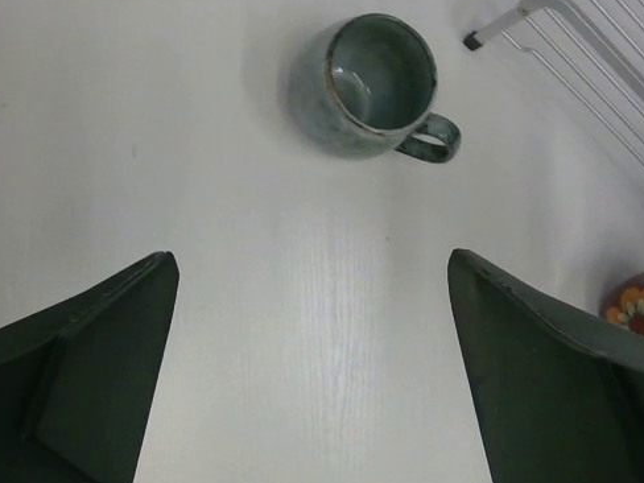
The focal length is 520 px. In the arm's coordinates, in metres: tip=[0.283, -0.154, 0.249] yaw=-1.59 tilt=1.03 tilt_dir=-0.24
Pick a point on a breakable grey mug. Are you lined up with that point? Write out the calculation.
Breakable grey mug: at (363, 78)
Where the gripper would land if lowered vertically: (202, 261)
Error right in the image ≈ 0.111 m
Error up in the image ≈ 0.137 m
Image right, in the arm's axes = (cos(yaw), sin(yaw)) = (cos(-1.59), sin(-1.59)) = (-0.019, -1.000)
Image up, in the arm's axes = (-sin(yaw), cos(yaw)) = (1.000, -0.019)
Move = error right × image right + error up × image up = 0.111 × (-0.019, -1.000) + 0.137 × (1.000, -0.019) = (0.135, -0.114) m
New position = tip + move = (0.283, -0.154) + (0.135, -0.114) = (0.418, -0.268) m
Length of the move = √(0.135² + (-0.114)²) = 0.177 m
Lined up (within 0.02 m)? 0.177 ≥ 0.02, so no
